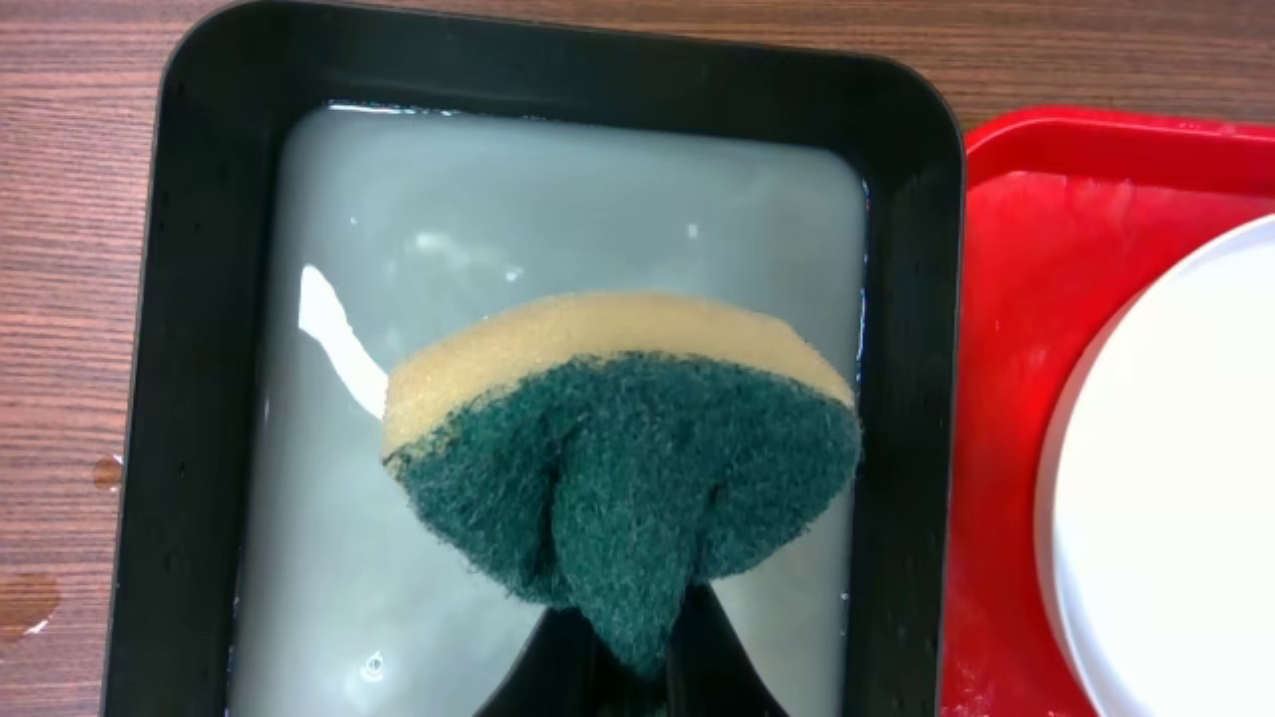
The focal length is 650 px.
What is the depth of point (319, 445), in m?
0.182
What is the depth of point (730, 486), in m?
0.077
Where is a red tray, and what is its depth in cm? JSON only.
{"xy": [1108, 190], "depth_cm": 19.9}
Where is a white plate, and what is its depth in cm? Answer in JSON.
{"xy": [1158, 457], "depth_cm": 19.5}
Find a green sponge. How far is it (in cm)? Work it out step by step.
Position in the image: (634, 467)
Opposite edges: (497, 580), (724, 359)
Size in pixels = sqrt((724 - 497)^2 + (580 - 359)^2) = 317 px
Real size: about 3.7 cm
Distance = focal length * real size / size in pixels = 650 * 3.7 / 317 = 7.6 cm
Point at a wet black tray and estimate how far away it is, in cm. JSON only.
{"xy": [275, 58], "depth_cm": 16.1}
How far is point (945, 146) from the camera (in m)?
0.157
